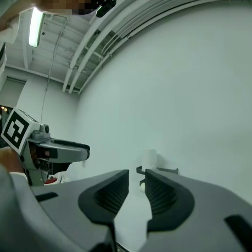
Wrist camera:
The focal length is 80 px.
State how much farther from the camera the point at (106,154) is than the roll located at (149,159). Answer in cm. Tell me briefly.
Answer:
The point at (106,154) is 36 cm farther back.
The roll located at (149,159) and the point at (155,115): distance? Answer in cm. Tell me briefly.
Answer:
Straight line: 23 cm.
Which is further into the scene, the point at (79,93) or the point at (177,144)? Tell me briefly.
Answer:
The point at (79,93), by depth.
With the point at (155,115) as zero, what's the depth of the point at (126,105)? Answer in cm. Tell me briefly.
Answer:
Looks like 18 cm.
Given the point at (121,52) and the point at (208,89), return the one closer to the camera. Tell me briefly.
Answer:
Should be the point at (208,89).
Distance between the point at (79,93) and the point at (106,154) please
Answer in cm. Tell me briefly.
Answer:
approx 191 cm
